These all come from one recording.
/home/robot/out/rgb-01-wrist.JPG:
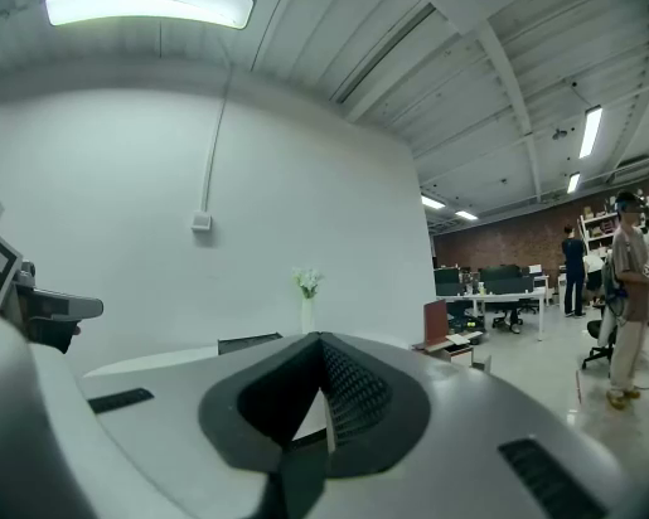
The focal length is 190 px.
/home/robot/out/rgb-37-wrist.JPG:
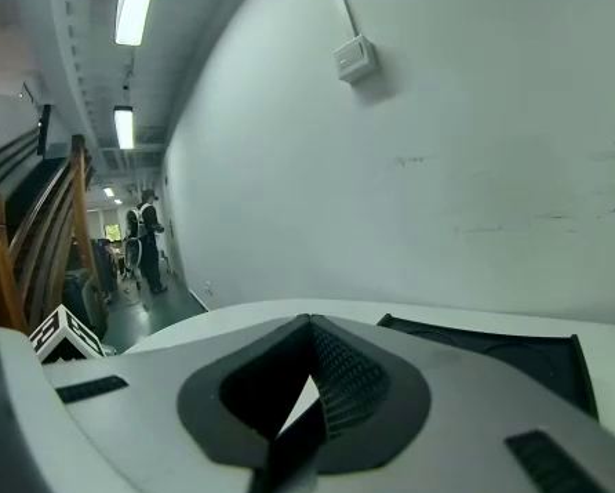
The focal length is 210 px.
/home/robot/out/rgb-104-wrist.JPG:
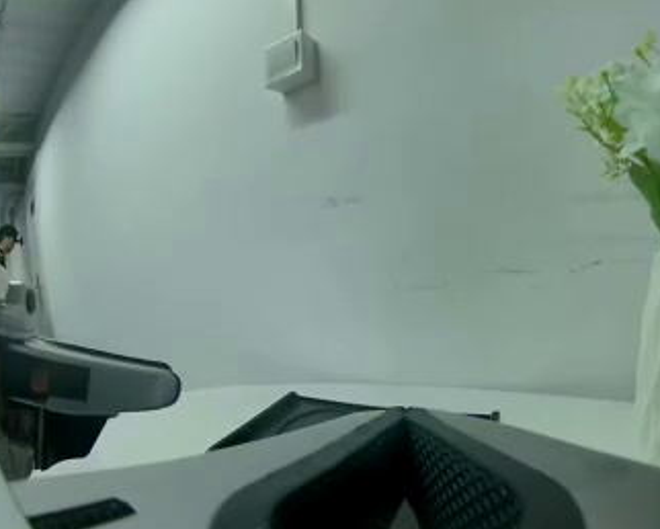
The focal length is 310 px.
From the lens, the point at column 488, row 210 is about 38.5 cm away.
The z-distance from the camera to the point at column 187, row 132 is 79.2 cm.
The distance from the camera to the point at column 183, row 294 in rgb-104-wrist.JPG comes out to 87.4 cm.
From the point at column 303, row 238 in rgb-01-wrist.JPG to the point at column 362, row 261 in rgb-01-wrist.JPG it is 47.5 cm.
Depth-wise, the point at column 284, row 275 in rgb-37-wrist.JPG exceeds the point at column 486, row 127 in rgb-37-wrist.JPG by 57.8 cm.
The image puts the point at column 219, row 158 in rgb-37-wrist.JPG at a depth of 115.7 cm.
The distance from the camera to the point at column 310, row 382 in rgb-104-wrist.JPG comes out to 61.9 cm.
